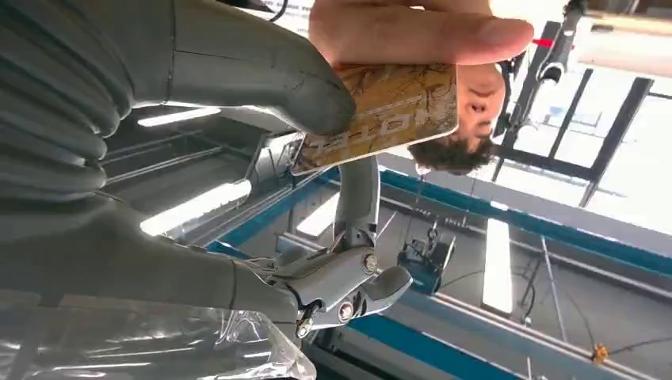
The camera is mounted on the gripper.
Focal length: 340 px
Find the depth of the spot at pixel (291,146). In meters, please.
about 3.03 meters
